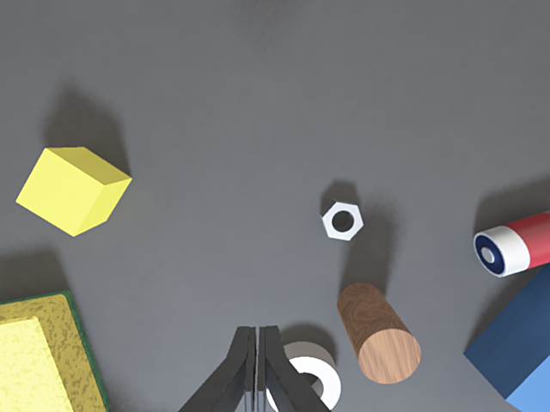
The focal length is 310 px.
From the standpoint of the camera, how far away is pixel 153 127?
21.6cm

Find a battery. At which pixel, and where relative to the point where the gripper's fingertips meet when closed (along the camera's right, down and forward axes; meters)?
[515,245], offset (0.167, -0.021, 0.098)

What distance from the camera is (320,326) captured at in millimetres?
250

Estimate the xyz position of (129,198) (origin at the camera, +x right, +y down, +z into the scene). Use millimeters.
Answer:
(-106, -5, 226)

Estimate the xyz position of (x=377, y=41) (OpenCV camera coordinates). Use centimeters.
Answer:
(6.9, -11.0, 20.7)

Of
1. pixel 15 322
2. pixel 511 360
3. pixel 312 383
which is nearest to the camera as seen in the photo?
pixel 15 322

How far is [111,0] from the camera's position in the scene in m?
0.199

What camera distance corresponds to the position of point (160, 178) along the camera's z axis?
0.733ft

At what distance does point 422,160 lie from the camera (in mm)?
224

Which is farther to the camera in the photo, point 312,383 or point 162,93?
point 312,383

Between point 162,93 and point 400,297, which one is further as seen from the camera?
point 400,297

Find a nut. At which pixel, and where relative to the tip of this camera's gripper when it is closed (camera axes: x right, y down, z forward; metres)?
(347, 227), offset (0.059, -0.031, 0.117)

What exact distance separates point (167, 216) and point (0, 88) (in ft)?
0.455

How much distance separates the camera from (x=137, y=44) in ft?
0.672

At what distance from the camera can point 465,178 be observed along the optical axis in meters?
0.227

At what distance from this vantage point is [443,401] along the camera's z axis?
10.51 inches

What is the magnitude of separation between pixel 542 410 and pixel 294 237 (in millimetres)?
208

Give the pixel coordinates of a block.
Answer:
(73,189)

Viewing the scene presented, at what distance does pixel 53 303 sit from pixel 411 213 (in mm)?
268

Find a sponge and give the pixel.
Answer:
(47, 358)

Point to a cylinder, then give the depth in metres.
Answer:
[377,335], 0.183 metres

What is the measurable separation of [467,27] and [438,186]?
10.8cm
